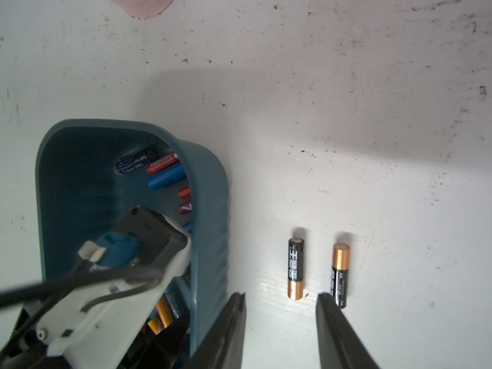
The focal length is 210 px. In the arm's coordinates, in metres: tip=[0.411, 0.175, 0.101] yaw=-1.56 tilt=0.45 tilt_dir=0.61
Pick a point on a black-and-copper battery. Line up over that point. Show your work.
Black-and-copper battery: pixel (294, 243)
Spot straight below the gripper: (304, 239)
Offset right in the image ≈ -0.007 m
Offset up in the image ≈ -0.002 m
Image right, in the arm's axes = (cos(yaw), sin(yaw)) = (cos(-1.56), sin(-1.56)) = (0.011, -1.000)
Image up, in the arm's axes = (-sin(yaw), cos(yaw)) = (1.000, 0.011)
Move = offset right × image right + offset up × image up = -0.007 × (0.011, -1.000) + (-0.002) × (1.000, 0.011) = (-0.002, 0.007) m
New position = tip + move = (0.411, 0.175) + (-0.002, 0.007) = (0.409, 0.182) m
Length of the move = √((-0.002)² + 0.007²) = 0.007 m
Lined up before moving (within 0.02 m)? 0.007 < 0.02, so yes
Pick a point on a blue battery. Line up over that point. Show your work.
Blue battery: pixel (172, 174)
Spot straight below the gripper: (304, 239)
Offset right in the image ≈ -0.126 m
Offset up in the image ≈ 0.050 m
Image right, in the arm's axes = (cos(yaw), sin(yaw)) = (cos(-1.56), sin(-1.56)) = (0.011, -1.000)
Image up, in the arm's axes = (-sin(yaw), cos(yaw)) = (1.000, 0.011)
Move = offset right × image right + offset up × image up = -0.126 × (0.011, -1.000) + 0.050 × (1.000, 0.011) = (0.049, 0.127) m
New position = tip + move = (0.411, 0.175) + (0.049, 0.127) = (0.460, 0.302) m
Length of the move = √(0.049² + 0.127²) = 0.136 m
Lined up before moving (within 0.02 m)? 0.136 ≥ 0.02, so no
